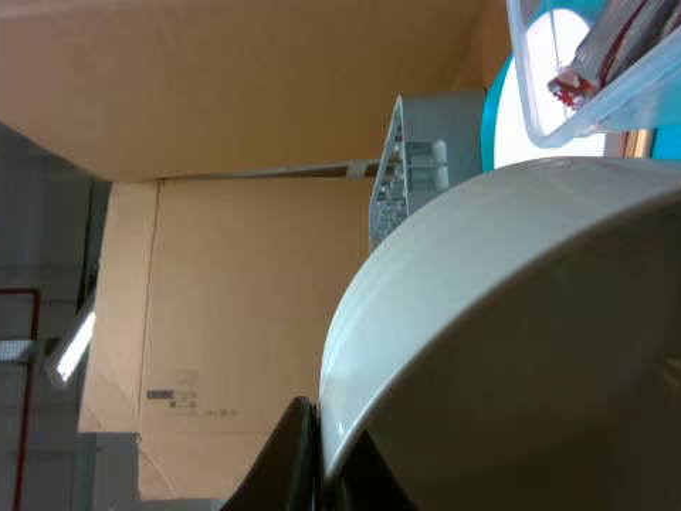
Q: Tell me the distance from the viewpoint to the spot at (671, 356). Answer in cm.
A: roughly 13.3cm
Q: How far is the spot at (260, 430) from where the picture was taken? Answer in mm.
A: roughly 1102mm
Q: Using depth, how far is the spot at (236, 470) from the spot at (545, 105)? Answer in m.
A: roughly 1.102m
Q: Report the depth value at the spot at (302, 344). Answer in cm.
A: roughly 115.2cm
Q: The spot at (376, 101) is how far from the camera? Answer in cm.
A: roughly 79.1cm
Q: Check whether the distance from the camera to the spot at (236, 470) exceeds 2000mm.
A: no
